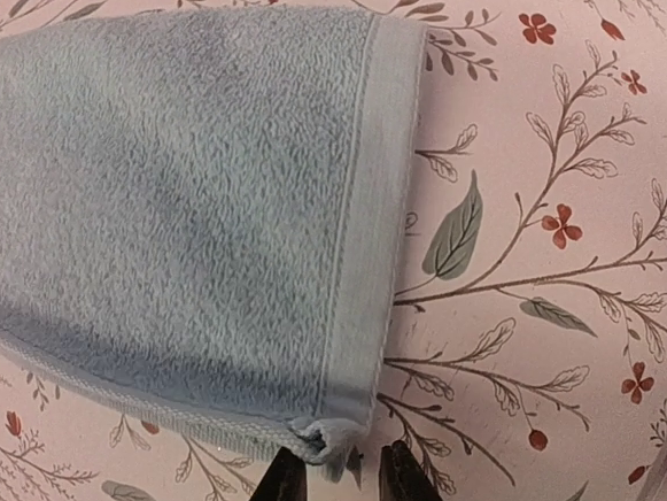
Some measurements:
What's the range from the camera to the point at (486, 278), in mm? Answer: 111 mm
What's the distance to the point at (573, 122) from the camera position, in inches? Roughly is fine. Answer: 5 in
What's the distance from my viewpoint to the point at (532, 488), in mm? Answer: 100 mm
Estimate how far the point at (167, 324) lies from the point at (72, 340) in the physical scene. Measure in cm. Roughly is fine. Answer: 4 cm
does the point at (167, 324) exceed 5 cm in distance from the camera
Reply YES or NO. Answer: YES
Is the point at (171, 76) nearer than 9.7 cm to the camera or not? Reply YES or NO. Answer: NO
